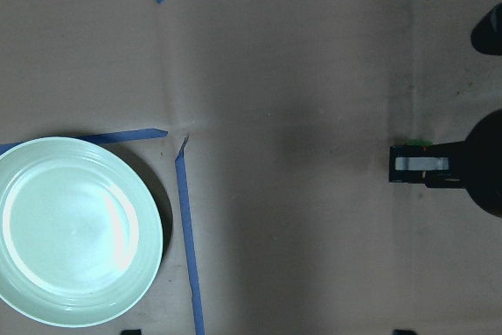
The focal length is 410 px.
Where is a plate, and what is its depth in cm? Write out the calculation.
Location: (66, 226)
Endpoints: (65, 137), (65, 326)
Size in the image = 326 − 137 = 189 px
Actual size ≈ 19.9 cm
Distance from the camera = focal length × actual size / size in the image = 410 × 19.9 / 189 = 43.2 cm
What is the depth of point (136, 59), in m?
0.396
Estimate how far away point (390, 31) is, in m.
0.390
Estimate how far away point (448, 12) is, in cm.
38.6
